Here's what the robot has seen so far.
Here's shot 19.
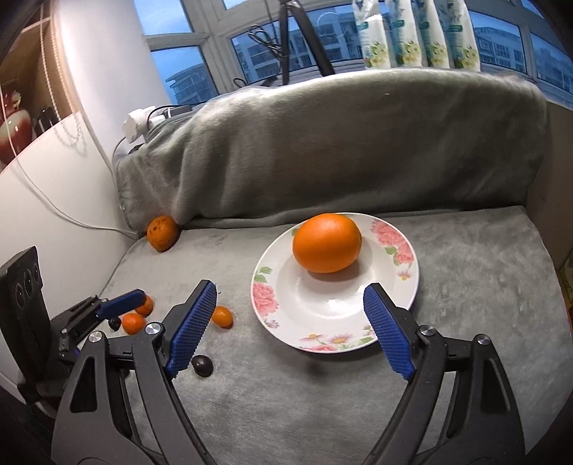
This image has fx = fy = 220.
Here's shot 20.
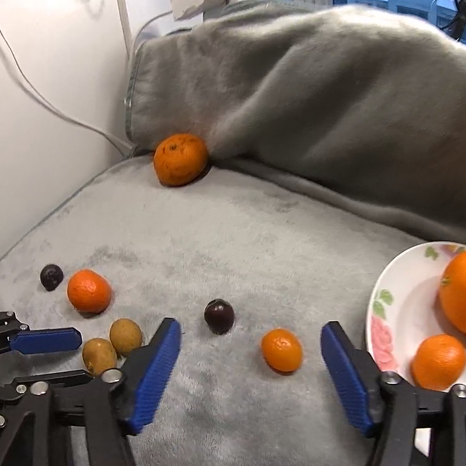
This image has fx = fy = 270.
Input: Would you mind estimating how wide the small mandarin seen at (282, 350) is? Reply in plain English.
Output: About 2.5 centimetres, judging by the image.
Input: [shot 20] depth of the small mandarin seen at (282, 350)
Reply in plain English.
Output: It's 15.2 centimetres away.
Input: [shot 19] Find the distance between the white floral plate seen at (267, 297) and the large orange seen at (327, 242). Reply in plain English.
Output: Just about 8.7 centimetres.
